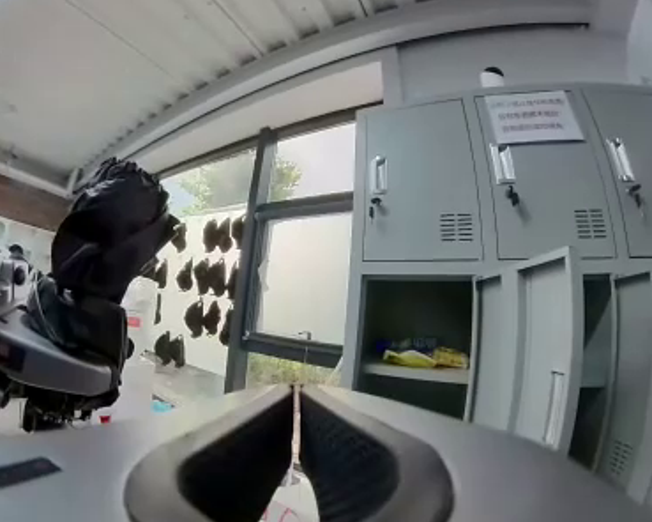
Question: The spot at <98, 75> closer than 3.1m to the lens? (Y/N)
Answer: Y

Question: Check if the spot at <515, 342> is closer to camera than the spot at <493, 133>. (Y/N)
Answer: Y

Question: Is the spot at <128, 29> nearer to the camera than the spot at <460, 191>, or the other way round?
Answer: Should be the spot at <460, 191>.

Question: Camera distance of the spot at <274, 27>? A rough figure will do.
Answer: The spot at <274, 27> sits about 1.32m away.

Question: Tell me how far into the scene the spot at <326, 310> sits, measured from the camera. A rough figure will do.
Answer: 1.47m.

